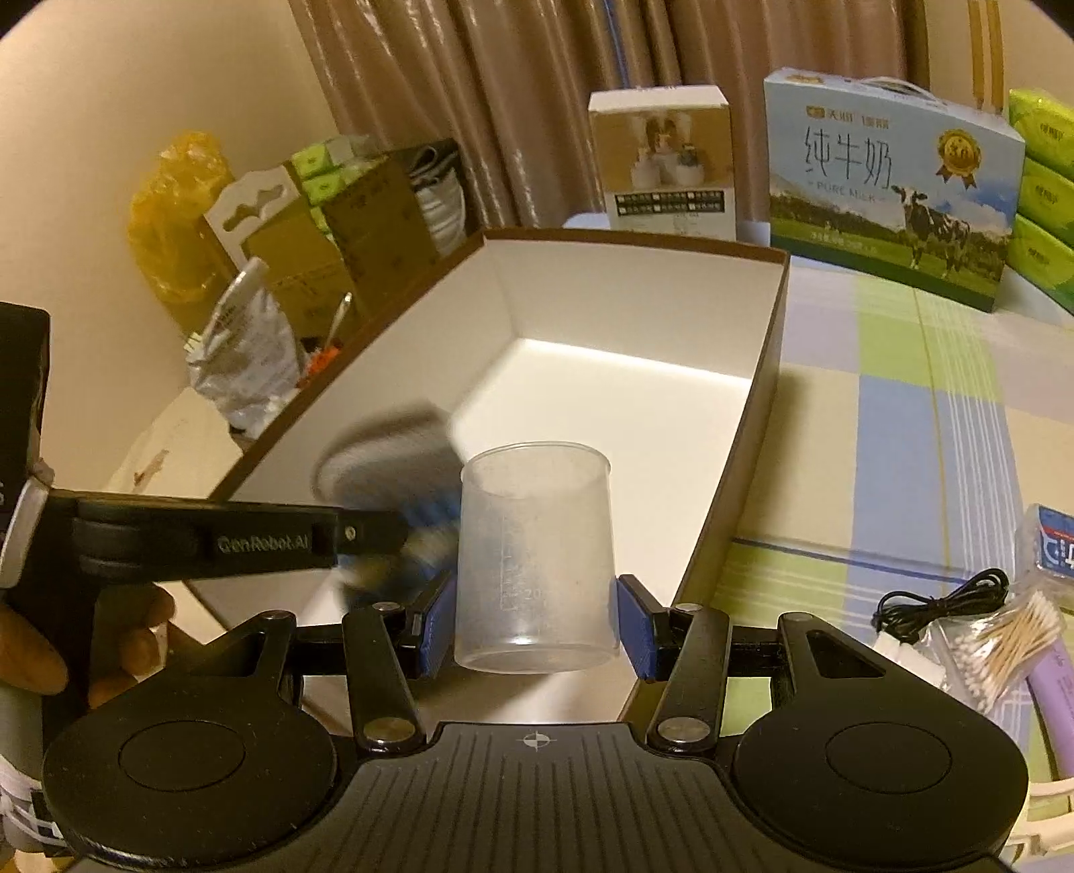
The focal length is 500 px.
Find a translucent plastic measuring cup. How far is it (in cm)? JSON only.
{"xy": [534, 565], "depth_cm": 12.1}
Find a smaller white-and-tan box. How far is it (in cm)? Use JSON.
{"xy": [665, 155], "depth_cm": 38.7}
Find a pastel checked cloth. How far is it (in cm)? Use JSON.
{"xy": [893, 403], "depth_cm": 30.9}
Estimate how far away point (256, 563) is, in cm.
11.4
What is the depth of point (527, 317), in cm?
42.5
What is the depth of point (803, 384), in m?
0.343
